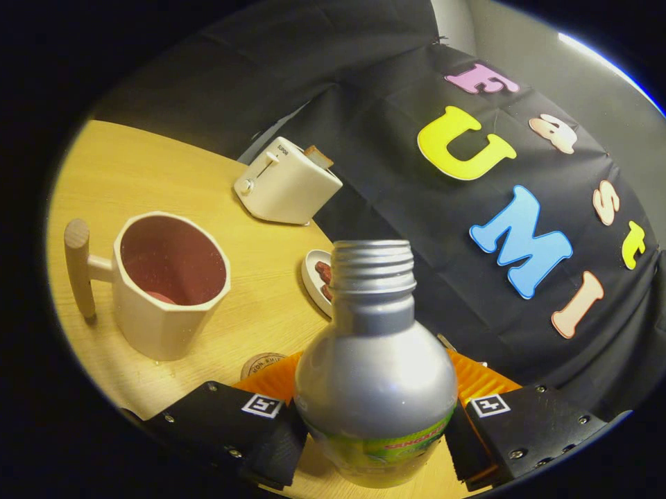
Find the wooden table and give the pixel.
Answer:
(132, 174)

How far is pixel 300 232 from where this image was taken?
0.554m

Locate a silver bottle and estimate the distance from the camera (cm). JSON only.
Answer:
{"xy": [374, 361], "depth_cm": 6.7}

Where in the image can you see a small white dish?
[314, 279]

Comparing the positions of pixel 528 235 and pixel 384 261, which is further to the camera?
pixel 528 235

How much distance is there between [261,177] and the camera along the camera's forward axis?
40.2cm

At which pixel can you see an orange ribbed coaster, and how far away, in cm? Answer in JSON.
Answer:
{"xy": [483, 381], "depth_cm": 7.0}

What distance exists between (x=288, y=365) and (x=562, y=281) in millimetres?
843

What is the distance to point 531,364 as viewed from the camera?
1.493ft

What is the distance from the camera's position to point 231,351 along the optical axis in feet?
0.596

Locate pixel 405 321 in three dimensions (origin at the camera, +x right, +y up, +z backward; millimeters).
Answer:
(26, -31, -76)

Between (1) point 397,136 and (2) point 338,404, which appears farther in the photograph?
(1) point 397,136

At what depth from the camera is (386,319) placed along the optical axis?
73mm

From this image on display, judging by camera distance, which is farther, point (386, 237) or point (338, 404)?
point (386, 237)

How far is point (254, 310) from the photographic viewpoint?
25.2cm

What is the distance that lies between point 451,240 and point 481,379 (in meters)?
0.612

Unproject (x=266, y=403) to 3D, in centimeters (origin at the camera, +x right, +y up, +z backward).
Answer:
(-3.0, -6.8, -6.7)

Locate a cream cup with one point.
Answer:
[168,287]

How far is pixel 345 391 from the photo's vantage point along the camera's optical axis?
0.207ft

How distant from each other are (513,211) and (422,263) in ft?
1.184

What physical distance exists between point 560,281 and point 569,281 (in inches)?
1.74

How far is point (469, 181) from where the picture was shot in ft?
1.939

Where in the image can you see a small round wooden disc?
(263, 363)
